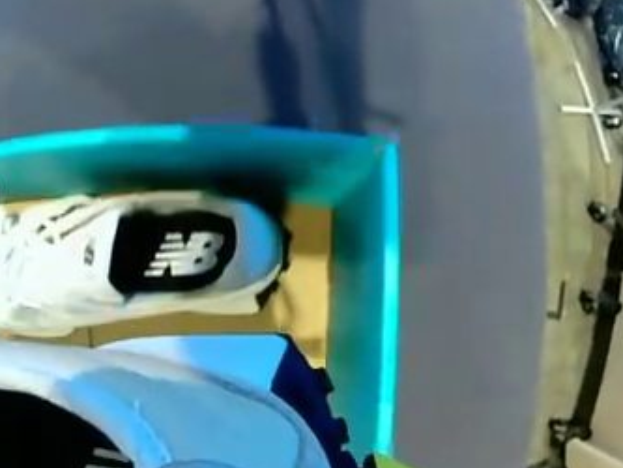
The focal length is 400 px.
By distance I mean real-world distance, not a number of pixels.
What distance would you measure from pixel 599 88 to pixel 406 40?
1.659m

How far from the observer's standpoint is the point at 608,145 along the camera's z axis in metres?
1.364

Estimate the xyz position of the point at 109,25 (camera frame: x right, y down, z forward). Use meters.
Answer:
(-0.209, -0.226, 0.333)

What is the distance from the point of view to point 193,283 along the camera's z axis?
0.268 meters

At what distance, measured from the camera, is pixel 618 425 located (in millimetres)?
935

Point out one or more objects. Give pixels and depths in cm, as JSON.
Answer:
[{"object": "shoebox", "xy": [371, 276], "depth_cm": 22.1}]

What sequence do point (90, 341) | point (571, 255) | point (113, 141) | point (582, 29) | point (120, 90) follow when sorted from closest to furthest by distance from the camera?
point (113, 141) → point (90, 341) → point (120, 90) → point (571, 255) → point (582, 29)

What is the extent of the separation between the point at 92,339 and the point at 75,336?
0.017m

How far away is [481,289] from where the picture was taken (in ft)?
1.173

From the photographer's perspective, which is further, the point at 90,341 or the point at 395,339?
the point at 90,341

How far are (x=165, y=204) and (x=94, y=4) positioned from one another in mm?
294

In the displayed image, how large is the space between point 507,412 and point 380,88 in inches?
14.03

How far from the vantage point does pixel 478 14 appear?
1.299 feet

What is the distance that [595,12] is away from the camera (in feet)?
4.510

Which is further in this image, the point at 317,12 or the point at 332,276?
the point at 317,12

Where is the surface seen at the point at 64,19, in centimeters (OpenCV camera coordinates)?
(-27.0, -24.9, 32.7)

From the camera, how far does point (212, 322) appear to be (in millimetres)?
314

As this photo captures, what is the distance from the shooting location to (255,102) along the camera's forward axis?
34.5cm
